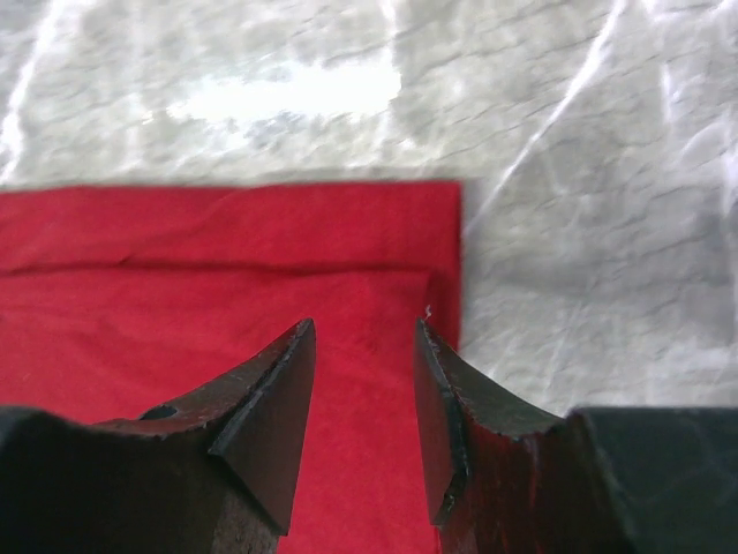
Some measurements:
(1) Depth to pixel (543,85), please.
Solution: Roughly 5.6 in.
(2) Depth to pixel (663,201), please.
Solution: Roughly 5.6 in.
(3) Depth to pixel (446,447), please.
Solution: Roughly 2.9 in.
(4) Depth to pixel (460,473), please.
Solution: Roughly 2.5 in.
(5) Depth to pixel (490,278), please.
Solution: Roughly 6.7 in.
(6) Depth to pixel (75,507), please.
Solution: Roughly 1.6 in.
